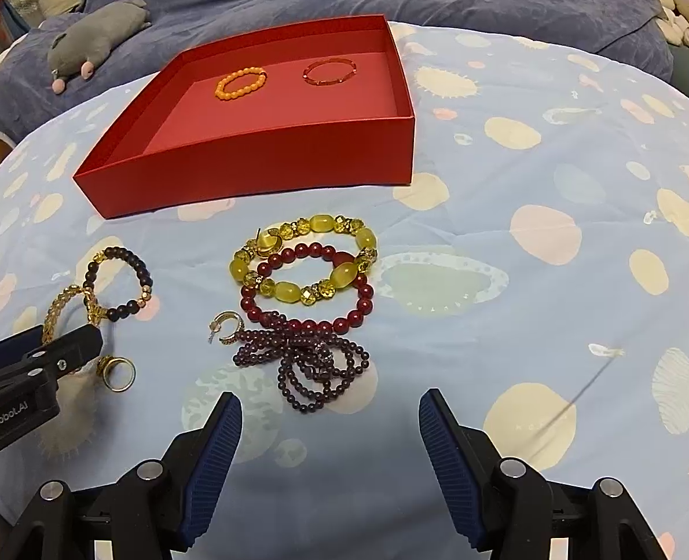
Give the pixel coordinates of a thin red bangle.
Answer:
(329, 72)

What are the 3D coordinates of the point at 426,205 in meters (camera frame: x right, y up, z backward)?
(0.048, 0.044, -0.206)

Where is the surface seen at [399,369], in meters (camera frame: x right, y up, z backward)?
(0.025, -0.040, -0.155)

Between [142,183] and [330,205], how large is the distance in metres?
0.132

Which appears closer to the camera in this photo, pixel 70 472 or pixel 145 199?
pixel 70 472

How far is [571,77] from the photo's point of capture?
0.996ft

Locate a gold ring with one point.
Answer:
[117, 373]

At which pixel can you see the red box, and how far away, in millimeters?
(271, 153), 197 millimeters

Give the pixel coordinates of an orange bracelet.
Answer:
[242, 83]

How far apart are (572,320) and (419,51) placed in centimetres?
31.9

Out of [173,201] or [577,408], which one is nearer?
[577,408]

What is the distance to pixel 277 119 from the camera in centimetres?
28.1

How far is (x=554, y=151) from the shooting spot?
227mm

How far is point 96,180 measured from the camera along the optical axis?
8.18 inches

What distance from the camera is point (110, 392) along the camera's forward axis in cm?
16.2

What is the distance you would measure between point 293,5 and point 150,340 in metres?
0.905

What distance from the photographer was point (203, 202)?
23.2 cm

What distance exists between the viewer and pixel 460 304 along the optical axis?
0.169m

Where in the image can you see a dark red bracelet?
(325, 327)

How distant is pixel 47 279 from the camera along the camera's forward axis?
0.221 metres

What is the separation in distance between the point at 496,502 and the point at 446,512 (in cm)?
6.8

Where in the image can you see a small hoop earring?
(227, 326)
